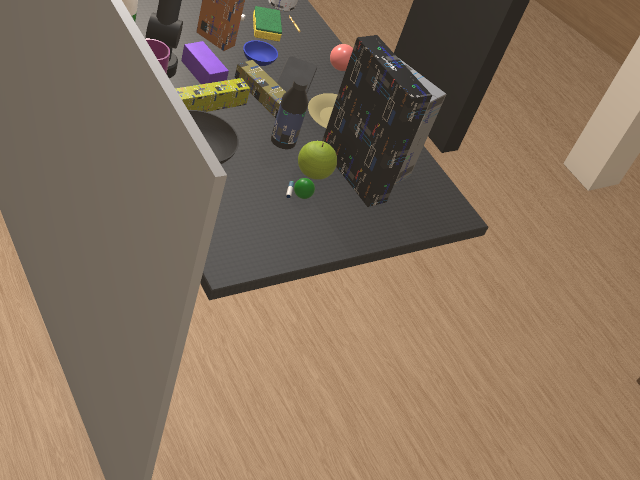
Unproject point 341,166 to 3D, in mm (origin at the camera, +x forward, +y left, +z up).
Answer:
(1913, -46, 157)

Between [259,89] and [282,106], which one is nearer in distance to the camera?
[282,106]

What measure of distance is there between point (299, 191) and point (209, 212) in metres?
0.413

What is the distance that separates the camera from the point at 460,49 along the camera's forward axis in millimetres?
3436

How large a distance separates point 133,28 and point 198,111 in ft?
1.064

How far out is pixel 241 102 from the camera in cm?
198.4

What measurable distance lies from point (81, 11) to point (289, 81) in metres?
0.519

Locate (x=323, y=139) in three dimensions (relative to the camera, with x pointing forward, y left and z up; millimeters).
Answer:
(1948, -8, 219)

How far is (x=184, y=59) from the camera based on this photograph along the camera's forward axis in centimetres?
203.5

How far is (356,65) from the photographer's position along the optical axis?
178.9 cm

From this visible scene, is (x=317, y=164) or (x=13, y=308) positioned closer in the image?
(x=317, y=164)

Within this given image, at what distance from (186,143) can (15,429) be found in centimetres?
125.9

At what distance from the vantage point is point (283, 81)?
6.834 ft

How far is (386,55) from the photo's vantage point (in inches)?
68.82

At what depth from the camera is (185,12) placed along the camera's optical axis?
86.24 inches

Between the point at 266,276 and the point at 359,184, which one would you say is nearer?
the point at 266,276

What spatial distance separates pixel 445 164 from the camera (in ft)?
11.845
